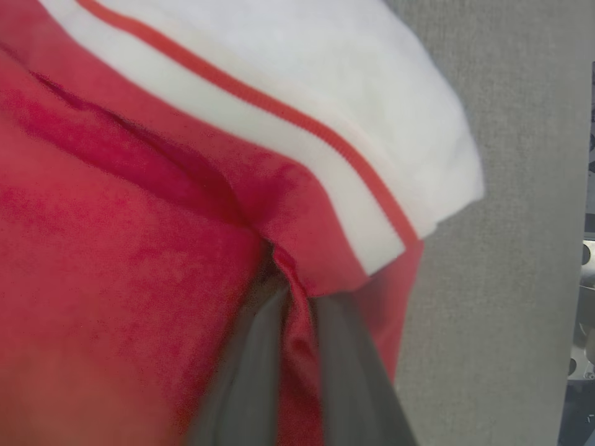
Q: Kindly provide the distance between the surface at (501,60) and the surface at (530,300).
A: 0.117 m
Q: What's the range from the camera to the surface at (531,262)?
A: 0.139 m
Q: Next, the distance between the surface at (429,286) and the surface at (437,290).
A: 0.005 m
Q: Estimate how far from the lens the surface at (530,300) is.
A: 0.140 m
Q: Along the viewing direction, how far away is the surface at (437,290)?
A: 0.133 m
